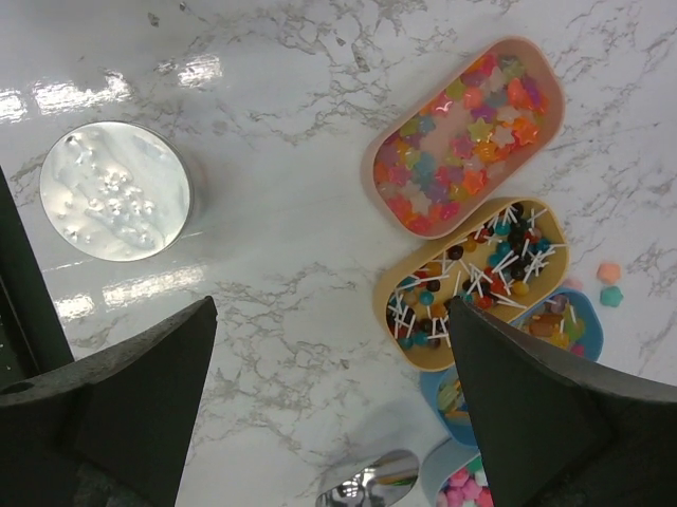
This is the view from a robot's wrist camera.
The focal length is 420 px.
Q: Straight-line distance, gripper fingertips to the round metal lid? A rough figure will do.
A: 17 centimetres.
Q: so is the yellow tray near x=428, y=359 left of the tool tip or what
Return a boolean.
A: False
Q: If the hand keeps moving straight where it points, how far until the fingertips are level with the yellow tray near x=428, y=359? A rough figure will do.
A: 10 centimetres.
